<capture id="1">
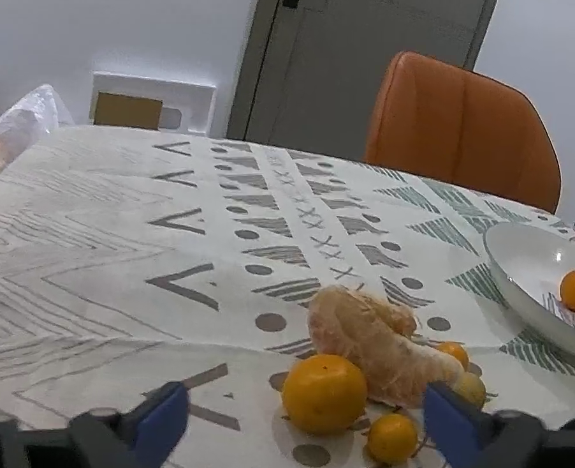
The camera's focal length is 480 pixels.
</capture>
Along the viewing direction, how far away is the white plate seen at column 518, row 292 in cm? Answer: 31.9 cm
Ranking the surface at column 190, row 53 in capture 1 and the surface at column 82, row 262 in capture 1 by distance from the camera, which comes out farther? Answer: the surface at column 190, row 53 in capture 1
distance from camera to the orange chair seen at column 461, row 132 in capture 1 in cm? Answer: 88.3 cm
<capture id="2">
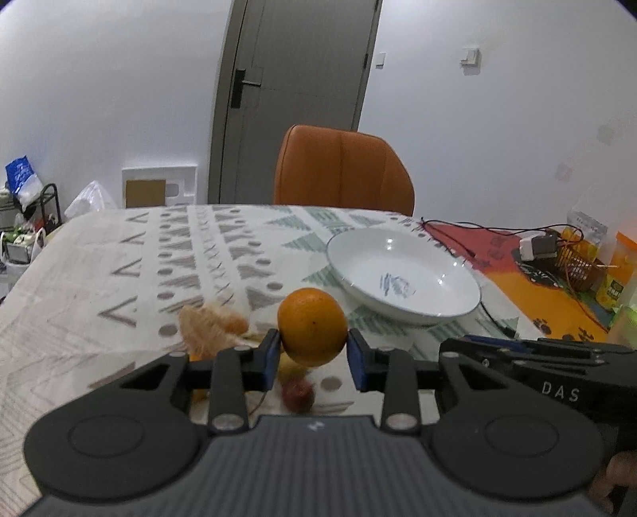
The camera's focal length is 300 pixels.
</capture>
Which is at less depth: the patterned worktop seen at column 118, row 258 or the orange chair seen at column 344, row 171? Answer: the patterned worktop
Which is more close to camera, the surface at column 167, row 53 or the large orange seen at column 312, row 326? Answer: the large orange seen at column 312, row 326
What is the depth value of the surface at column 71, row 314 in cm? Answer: 22.1 cm
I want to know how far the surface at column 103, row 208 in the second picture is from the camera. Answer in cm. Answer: 124.2 cm
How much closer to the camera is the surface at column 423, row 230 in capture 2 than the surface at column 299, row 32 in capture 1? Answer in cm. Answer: 104.2 cm
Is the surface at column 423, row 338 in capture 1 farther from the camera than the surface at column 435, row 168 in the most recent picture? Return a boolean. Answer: false
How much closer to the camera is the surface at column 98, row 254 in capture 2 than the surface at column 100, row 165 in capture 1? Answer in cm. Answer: 9.4 cm
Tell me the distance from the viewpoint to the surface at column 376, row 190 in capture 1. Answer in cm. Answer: 52.2 cm
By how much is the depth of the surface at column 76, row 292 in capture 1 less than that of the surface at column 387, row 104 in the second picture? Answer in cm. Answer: 119.7 cm
